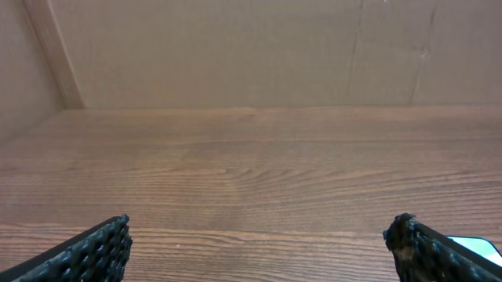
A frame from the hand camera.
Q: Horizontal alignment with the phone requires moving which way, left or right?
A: right
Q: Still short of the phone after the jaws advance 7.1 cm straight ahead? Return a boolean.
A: true
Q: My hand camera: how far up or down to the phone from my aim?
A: down 14.0 cm
